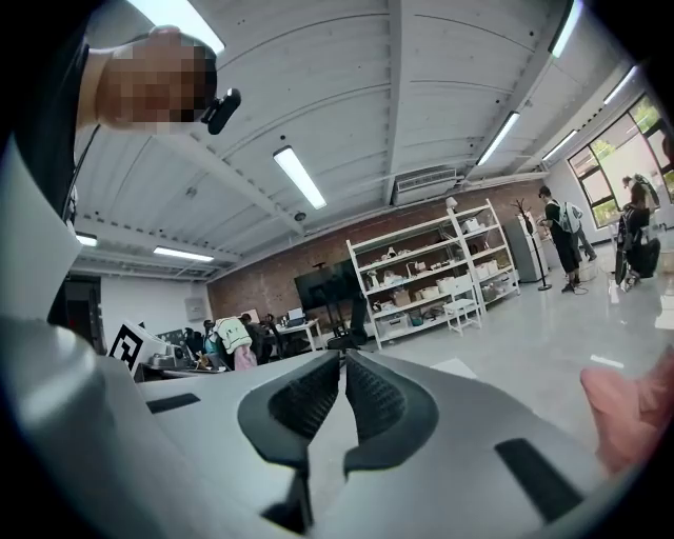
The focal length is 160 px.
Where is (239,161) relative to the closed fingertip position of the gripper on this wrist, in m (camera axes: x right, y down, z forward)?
(-1.244, -1.429, 1.422)

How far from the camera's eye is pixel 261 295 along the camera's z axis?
386.4cm

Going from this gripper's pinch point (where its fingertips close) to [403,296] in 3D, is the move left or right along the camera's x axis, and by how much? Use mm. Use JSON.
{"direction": "right", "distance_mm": 1107}

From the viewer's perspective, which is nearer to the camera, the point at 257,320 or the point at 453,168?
the point at 453,168

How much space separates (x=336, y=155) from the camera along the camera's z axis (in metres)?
1.944

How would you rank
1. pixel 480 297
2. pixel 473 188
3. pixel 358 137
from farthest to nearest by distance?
pixel 473 188
pixel 480 297
pixel 358 137

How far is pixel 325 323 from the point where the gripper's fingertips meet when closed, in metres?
3.572

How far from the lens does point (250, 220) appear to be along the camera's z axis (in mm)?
2763

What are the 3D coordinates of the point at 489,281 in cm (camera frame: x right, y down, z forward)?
(294.2, 17.5, 247.5)

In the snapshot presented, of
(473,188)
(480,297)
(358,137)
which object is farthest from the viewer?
(473,188)

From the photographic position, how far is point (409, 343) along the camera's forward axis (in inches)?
96.86

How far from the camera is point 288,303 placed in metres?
3.734

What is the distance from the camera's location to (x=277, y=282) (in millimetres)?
3816

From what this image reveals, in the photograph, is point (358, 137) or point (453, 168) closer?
point (358, 137)

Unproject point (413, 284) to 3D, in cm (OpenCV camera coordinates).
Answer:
(146.5, 24.3, 304.5)

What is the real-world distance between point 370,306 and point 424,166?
9.222 feet

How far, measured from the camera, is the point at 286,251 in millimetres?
3827

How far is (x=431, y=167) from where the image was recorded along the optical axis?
2.469m

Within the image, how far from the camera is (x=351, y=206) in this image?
134.82 inches

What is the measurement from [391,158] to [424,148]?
2.360ft

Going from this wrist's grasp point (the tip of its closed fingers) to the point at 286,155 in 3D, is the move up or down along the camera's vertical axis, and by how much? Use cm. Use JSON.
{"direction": "up", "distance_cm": 123.2}

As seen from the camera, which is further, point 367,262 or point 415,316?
point 367,262

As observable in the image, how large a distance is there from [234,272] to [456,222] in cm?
553.7

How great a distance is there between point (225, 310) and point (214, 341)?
3320mm

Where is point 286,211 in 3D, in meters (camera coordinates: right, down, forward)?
(-1.050, -1.203, 2.890)

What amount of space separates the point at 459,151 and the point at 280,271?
4658 mm

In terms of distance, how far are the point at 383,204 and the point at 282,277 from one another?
2985 mm
